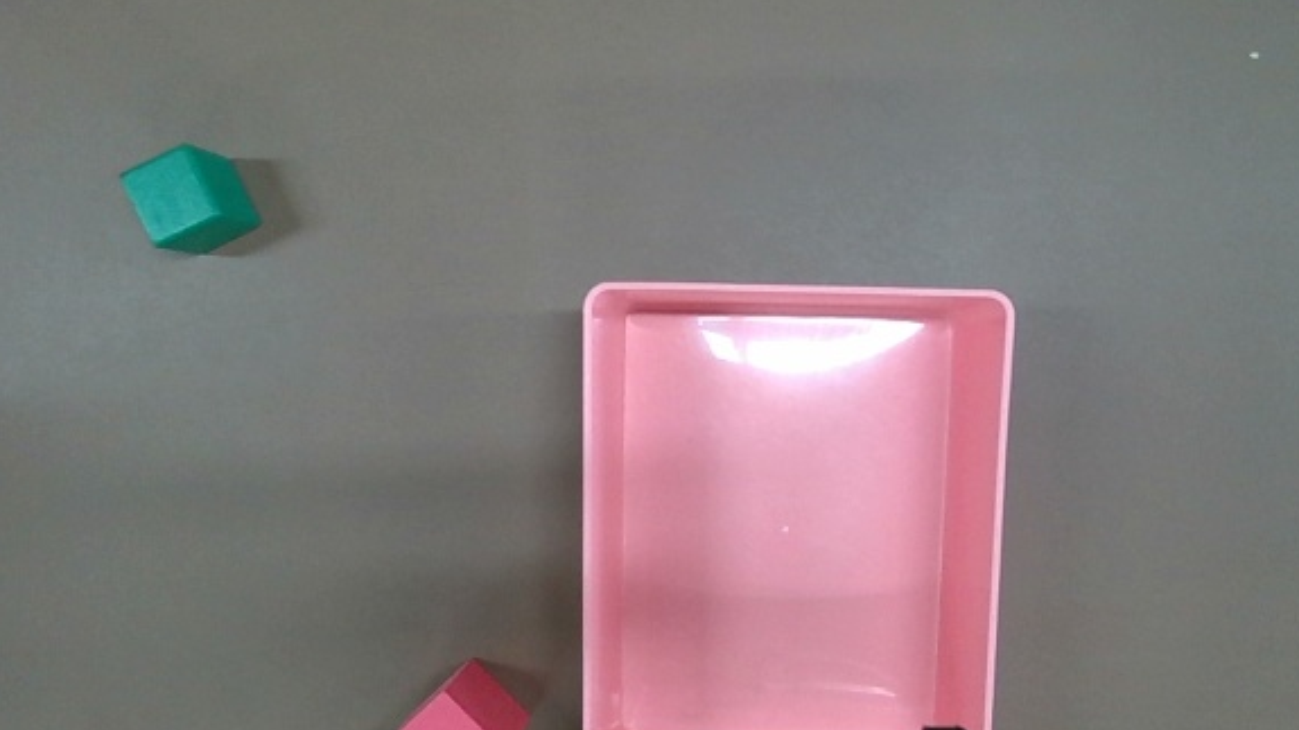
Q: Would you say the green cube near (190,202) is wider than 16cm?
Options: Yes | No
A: No
